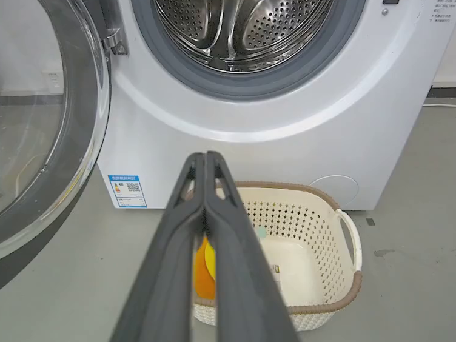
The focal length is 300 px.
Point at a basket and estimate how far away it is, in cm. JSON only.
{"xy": [313, 265], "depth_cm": 59.0}
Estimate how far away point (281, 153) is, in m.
0.574
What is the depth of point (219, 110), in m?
0.544
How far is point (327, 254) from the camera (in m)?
0.550
